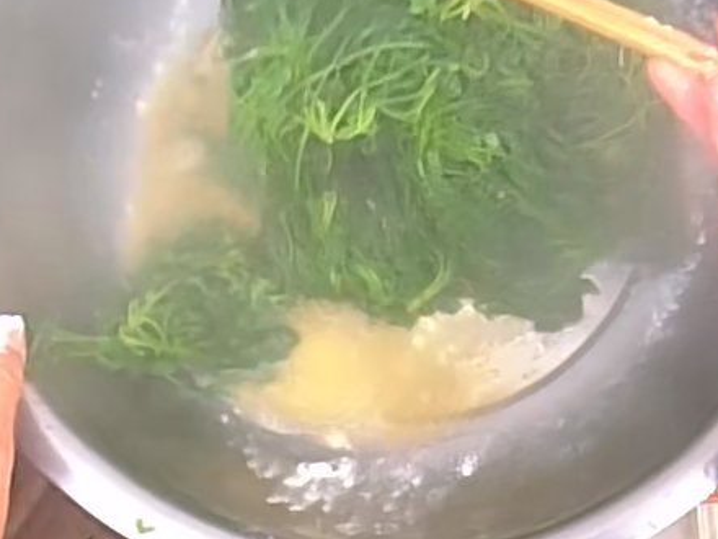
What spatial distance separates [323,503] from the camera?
1.543 ft

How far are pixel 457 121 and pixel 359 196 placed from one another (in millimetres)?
77

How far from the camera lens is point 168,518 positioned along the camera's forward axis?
411mm

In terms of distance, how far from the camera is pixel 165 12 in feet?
1.796

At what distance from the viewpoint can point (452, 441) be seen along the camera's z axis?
1.661ft

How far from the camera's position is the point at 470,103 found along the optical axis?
407 millimetres

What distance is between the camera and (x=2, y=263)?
1.540ft

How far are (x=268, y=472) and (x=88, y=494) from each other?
0.334ft

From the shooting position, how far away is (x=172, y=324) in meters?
0.498

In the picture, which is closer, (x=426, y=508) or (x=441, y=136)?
(x=441, y=136)

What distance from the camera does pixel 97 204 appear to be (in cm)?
53.9

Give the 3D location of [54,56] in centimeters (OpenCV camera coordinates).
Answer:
(-14.4, -10.0, 50.9)

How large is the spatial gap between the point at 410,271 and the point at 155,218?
0.477 feet

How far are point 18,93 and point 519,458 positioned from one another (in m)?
0.299

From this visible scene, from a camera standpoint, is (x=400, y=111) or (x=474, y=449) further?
(x=474, y=449)

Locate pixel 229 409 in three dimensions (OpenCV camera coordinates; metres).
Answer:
(-0.068, 0.075, 0.515)

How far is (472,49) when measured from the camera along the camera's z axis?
398 millimetres

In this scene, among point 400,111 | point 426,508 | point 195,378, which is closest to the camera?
point 400,111

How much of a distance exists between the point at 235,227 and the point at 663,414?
245 millimetres

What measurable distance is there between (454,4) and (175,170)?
22.9 cm

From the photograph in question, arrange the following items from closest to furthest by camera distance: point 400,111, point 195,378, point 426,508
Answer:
point 400,111 → point 426,508 → point 195,378

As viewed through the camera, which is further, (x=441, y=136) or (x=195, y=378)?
(x=195, y=378)

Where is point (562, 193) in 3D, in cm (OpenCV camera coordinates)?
(9.7, -3.6, 45.3)
